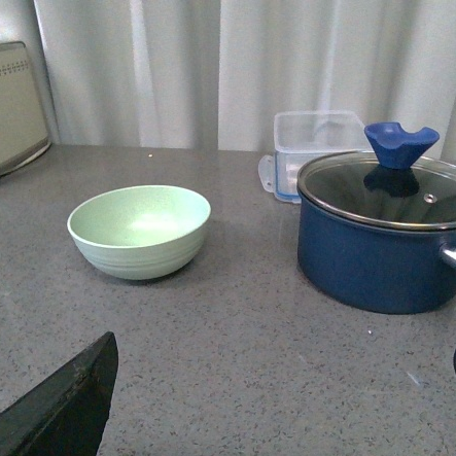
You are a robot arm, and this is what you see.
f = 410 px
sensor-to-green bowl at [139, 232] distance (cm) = 44
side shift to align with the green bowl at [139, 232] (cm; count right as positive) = -12
